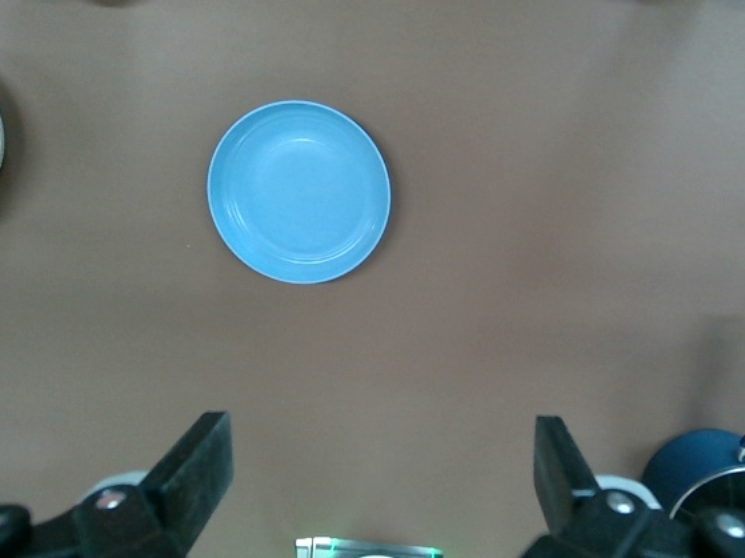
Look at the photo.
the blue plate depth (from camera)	22.6 inches
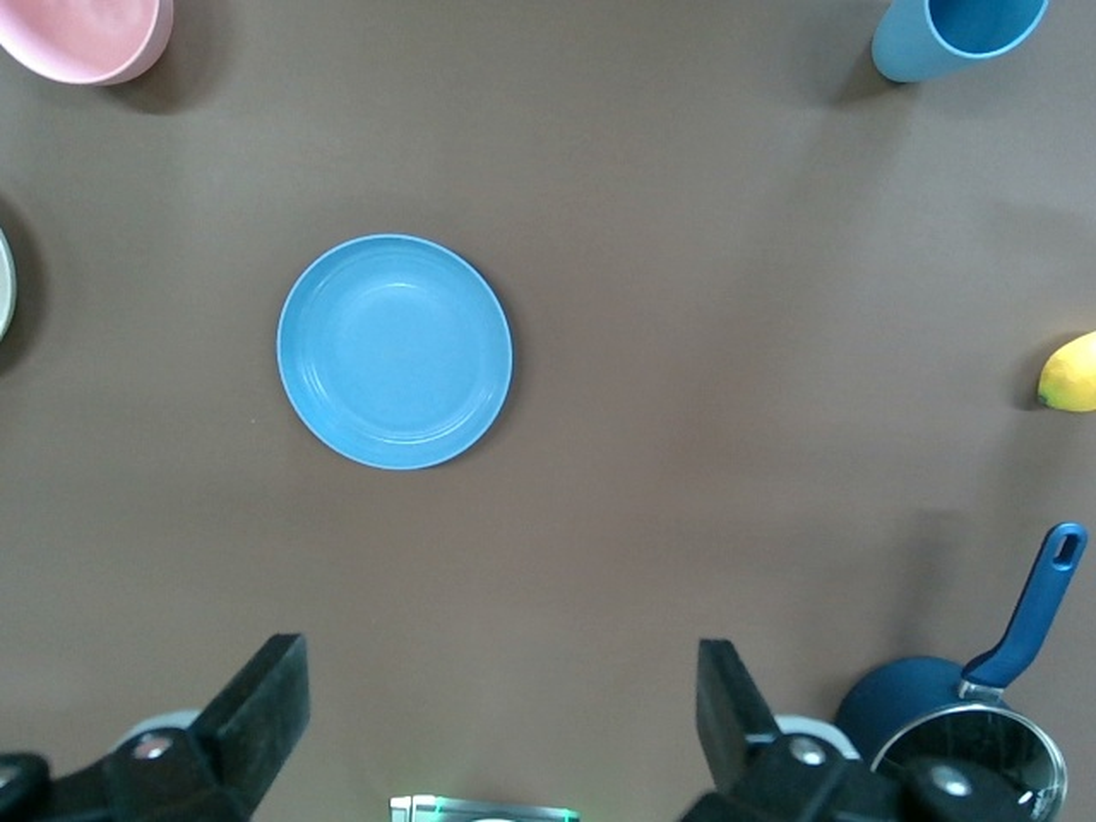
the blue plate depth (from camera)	22.6 inches
